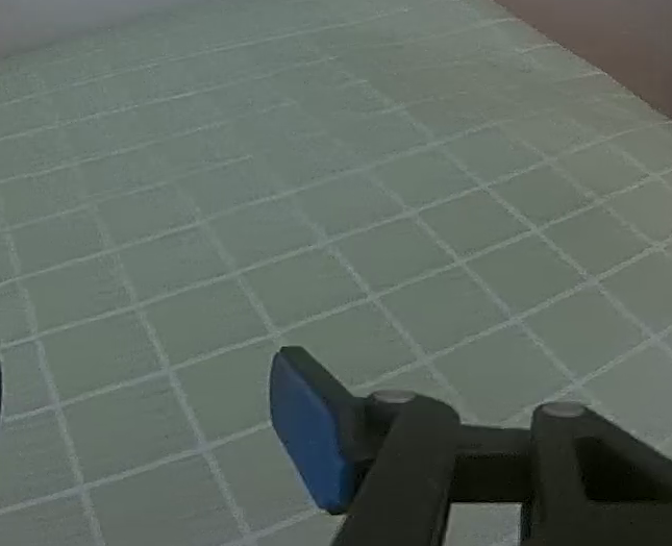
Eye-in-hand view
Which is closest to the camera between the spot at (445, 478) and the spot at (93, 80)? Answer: the spot at (445, 478)
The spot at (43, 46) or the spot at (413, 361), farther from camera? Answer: the spot at (43, 46)
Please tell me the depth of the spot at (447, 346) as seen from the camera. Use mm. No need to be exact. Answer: approx. 248 mm
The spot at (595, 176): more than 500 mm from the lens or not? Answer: no
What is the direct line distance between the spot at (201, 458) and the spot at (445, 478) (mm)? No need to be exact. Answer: approx. 145 mm
